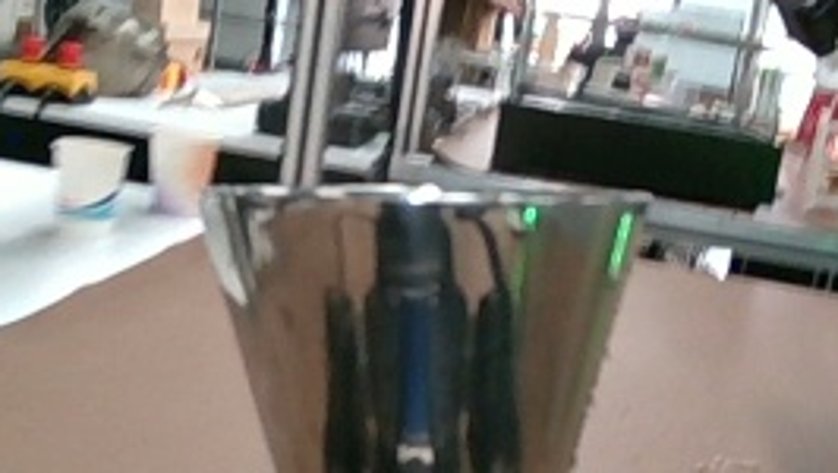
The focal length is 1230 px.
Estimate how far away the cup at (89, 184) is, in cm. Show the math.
Actual span ≈ 7.7 cm
Endpoints: (89, 137), (89, 219)
Span in the image = 219 − 137 = 82 px
Depth = focal length × actual span ÷ span in the image = 1230 × 7.7 ÷ 82 = 115.5 cm
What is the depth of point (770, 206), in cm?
215.9
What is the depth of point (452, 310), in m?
0.112
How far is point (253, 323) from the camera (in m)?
0.117
